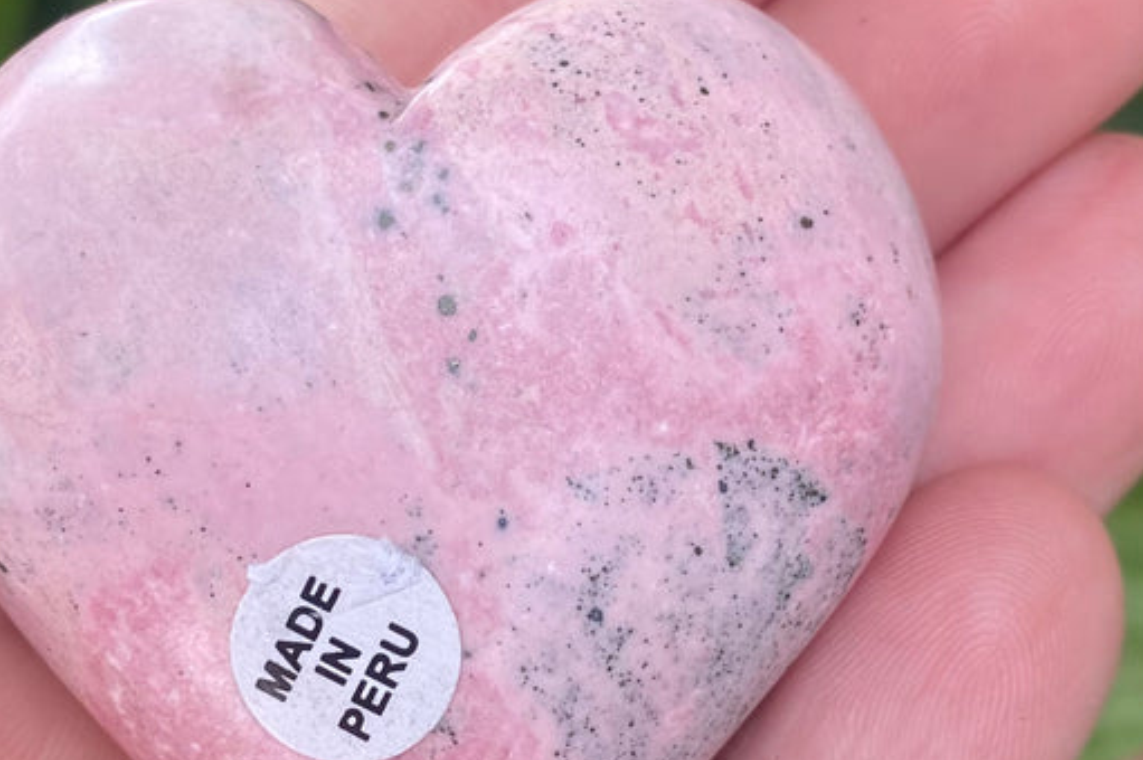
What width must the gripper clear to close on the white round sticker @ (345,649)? 1.4 centimetres
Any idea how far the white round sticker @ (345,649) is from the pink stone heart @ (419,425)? 1.5 centimetres
